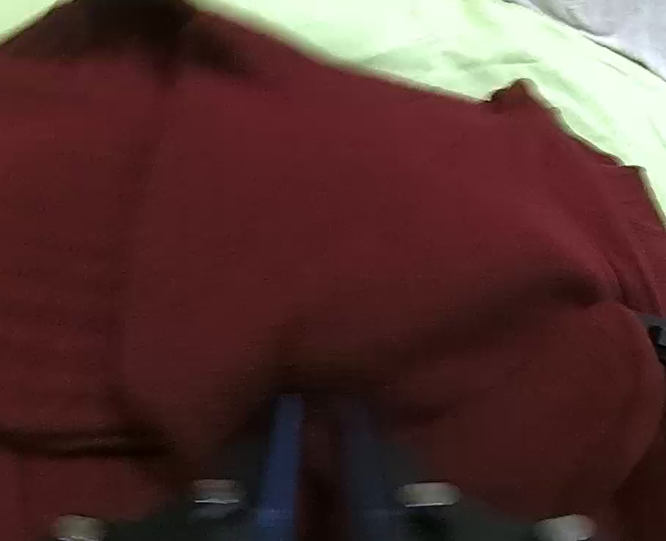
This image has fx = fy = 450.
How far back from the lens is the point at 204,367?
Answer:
The point at 204,367 sits about 4.5 in away.
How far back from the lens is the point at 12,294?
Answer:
The point at 12,294 sits about 4.1 in away.
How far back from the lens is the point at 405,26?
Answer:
The point at 405,26 sits about 11.9 in away.
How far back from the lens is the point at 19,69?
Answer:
The point at 19,69 sits about 5.6 in away.
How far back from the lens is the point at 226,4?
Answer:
The point at 226,4 sits about 9.1 in away.
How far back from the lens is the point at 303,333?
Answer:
The point at 303,333 sits about 5.0 in away.
